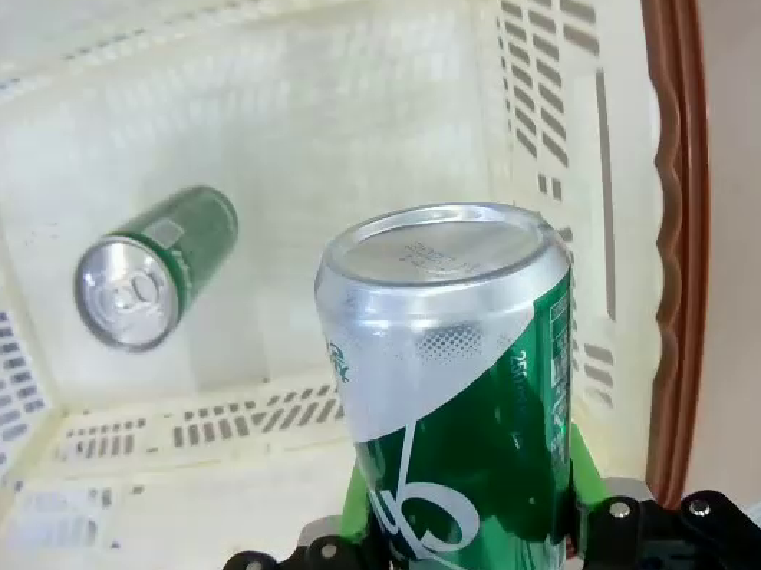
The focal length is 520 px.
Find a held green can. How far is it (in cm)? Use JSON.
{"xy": [454, 378], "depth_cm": 8.3}
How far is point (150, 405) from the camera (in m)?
0.328
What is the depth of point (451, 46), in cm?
30.8
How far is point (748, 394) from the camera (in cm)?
51.7
